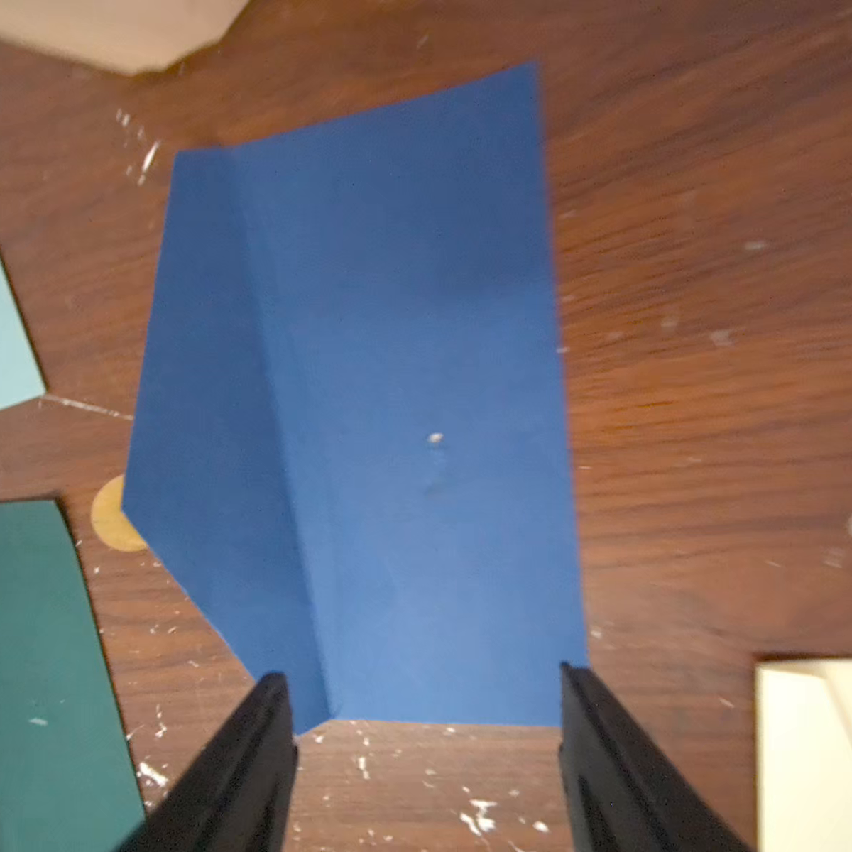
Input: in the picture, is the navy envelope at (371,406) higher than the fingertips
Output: Yep
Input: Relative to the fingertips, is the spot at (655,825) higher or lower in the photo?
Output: Lower
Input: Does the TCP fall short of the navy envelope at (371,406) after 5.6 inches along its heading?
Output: Nope
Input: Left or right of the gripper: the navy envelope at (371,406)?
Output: left
